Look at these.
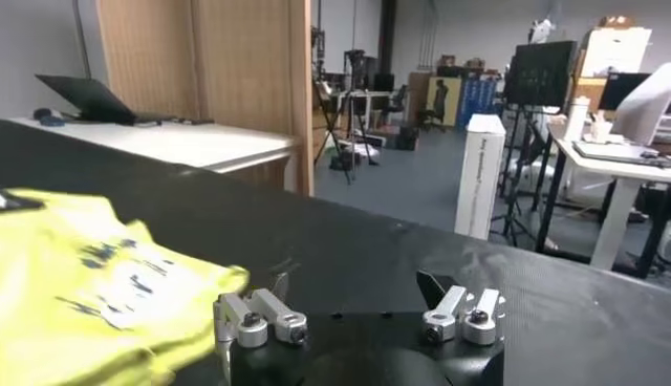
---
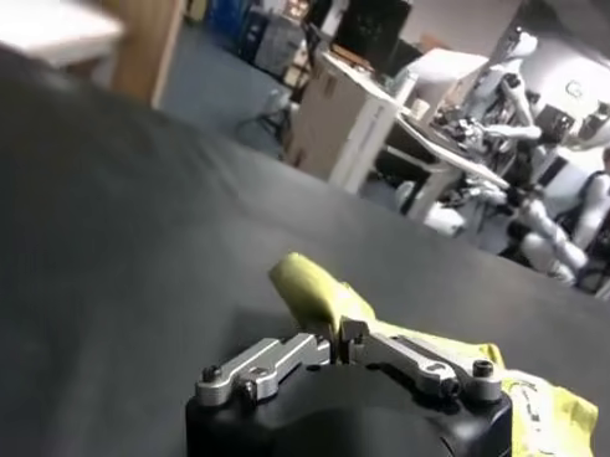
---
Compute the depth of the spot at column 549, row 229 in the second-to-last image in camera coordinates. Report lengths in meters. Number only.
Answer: 2.6
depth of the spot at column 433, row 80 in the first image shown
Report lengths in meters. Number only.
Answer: 6.2
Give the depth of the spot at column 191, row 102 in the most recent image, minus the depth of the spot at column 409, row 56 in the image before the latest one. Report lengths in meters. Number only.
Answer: -3.1
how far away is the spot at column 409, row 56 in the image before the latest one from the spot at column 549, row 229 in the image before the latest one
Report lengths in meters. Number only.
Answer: 4.9
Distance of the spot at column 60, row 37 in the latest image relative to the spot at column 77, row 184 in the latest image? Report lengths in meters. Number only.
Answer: 0.6
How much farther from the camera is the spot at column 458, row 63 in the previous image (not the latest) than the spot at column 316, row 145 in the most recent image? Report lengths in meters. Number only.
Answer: 4.4
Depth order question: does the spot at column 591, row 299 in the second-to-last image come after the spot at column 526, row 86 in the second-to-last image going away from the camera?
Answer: No
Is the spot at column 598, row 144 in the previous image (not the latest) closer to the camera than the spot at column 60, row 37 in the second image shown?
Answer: No
